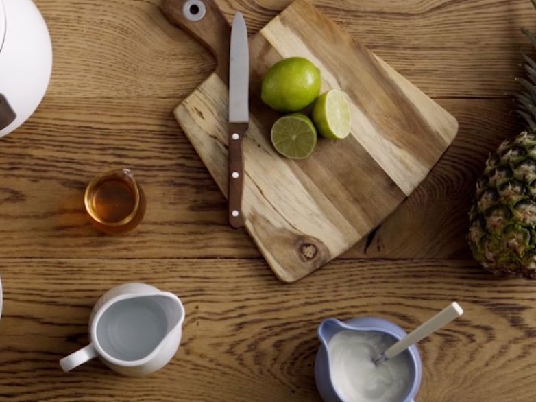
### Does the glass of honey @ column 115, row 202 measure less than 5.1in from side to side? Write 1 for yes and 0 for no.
1

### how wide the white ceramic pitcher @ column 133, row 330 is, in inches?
3.3

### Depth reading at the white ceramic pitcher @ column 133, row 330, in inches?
41.7

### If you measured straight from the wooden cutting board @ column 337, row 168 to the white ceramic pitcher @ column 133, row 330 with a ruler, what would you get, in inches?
9.7

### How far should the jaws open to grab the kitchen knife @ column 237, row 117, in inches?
0.7

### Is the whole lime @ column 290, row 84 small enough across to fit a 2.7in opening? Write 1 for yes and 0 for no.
1

